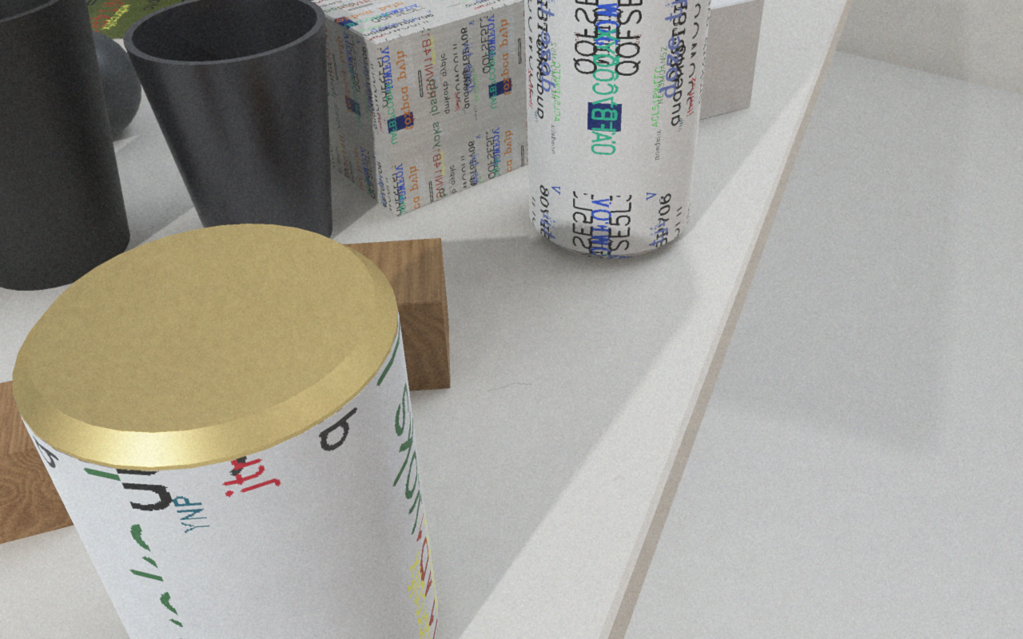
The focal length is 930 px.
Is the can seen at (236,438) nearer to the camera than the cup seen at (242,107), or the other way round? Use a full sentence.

Of the cup seen at (242,107) and the can seen at (236,438), the lower depth value goes to the can.

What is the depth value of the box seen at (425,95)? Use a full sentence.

The camera is separated from the box seen at (425,95) by 0.395 metres.

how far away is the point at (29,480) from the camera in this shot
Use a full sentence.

In this image, the depth of the point at (29,480) is roughly 0.269 metres.

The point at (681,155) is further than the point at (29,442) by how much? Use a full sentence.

Behind the point at (29,442), at a greater camera distance, sits the point at (681,155), by 0.098 metres.

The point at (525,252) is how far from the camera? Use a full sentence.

Along the camera's viewing axis, the point at (525,252) is 0.393 metres out.

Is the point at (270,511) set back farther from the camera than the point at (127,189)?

No.

